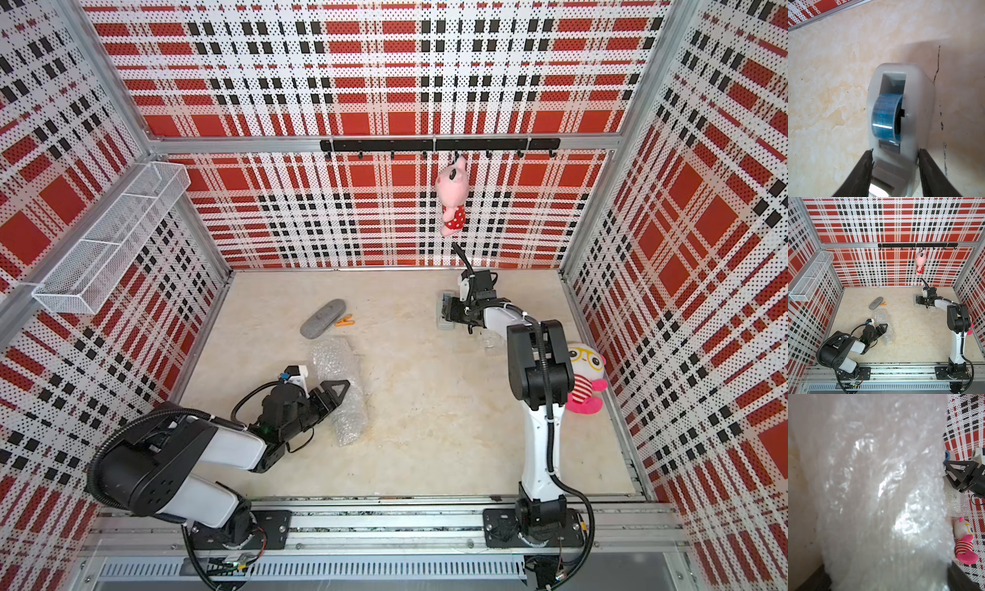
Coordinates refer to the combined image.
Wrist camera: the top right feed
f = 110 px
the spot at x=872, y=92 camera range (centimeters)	10.4
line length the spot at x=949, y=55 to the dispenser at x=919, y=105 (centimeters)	8.0
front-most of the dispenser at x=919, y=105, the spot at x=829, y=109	dispenser at x=919, y=105
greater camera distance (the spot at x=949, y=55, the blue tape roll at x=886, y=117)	spot at x=949, y=55
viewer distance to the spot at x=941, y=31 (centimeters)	13.1
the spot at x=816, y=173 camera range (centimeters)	19.5
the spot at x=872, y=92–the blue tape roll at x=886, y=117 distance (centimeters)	3.1
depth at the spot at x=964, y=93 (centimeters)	11.0
